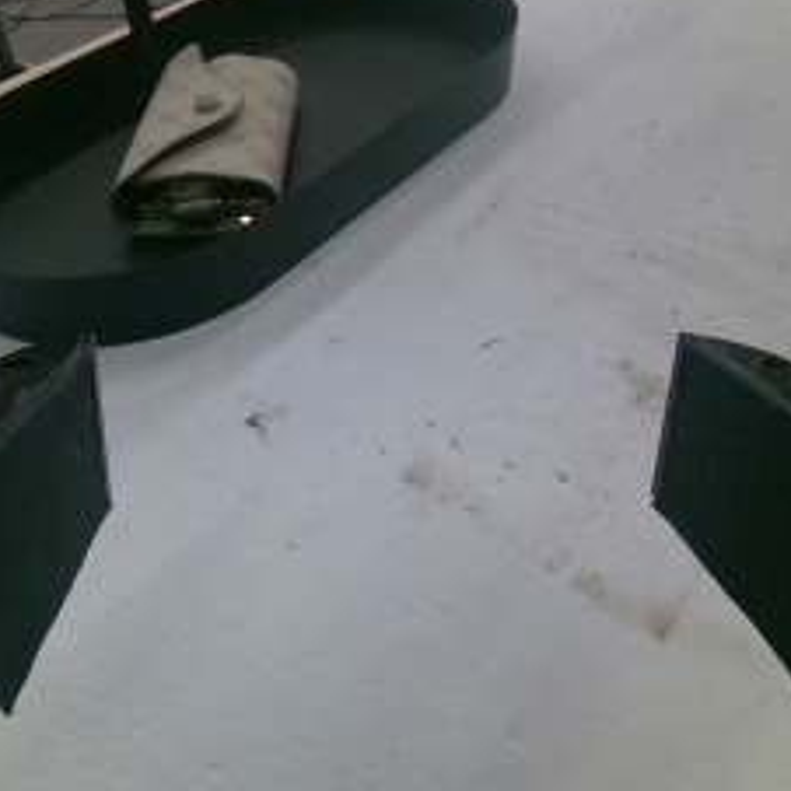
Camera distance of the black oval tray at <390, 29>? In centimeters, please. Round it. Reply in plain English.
The scene depth at the black oval tray at <390, 29> is 40 centimetres.
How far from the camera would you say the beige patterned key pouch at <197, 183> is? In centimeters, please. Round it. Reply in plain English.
The camera is separated from the beige patterned key pouch at <197, 183> by 28 centimetres.
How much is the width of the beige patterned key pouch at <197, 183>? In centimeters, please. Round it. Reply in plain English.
To fit around the beige patterned key pouch at <197, 183>, the fingers should spread 6 centimetres.
